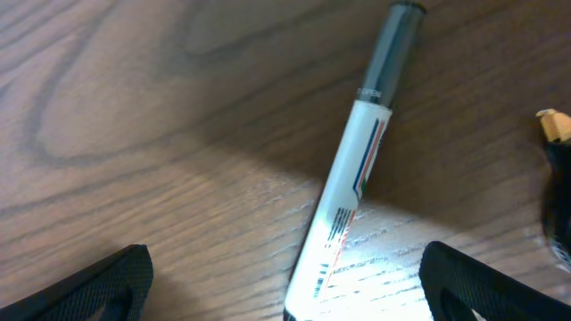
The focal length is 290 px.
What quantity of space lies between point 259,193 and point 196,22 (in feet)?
0.29

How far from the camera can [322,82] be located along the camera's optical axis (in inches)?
4.93

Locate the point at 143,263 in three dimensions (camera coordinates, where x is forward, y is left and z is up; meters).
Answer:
(0.092, 0.045, -0.033)

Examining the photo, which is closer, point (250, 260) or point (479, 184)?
point (479, 184)

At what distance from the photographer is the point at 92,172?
0.16 meters

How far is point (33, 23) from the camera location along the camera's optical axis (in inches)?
6.41

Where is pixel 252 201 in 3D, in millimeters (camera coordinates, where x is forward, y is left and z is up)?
(138, 15, -20)

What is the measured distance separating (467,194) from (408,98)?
45 mm

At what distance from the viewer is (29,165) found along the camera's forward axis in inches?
6.76

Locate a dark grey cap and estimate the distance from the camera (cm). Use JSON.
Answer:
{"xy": [392, 58], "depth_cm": 10.8}

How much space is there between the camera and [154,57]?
145 millimetres

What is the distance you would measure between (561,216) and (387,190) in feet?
0.20

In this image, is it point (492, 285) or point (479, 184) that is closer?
point (492, 285)

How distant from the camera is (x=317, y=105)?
0.415ft

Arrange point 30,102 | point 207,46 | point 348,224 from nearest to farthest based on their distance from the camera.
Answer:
1. point 348,224
2. point 207,46
3. point 30,102

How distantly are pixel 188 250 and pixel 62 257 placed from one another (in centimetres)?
8.6

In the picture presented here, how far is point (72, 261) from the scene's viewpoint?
0.17 m

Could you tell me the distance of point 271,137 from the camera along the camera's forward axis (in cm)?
13.3
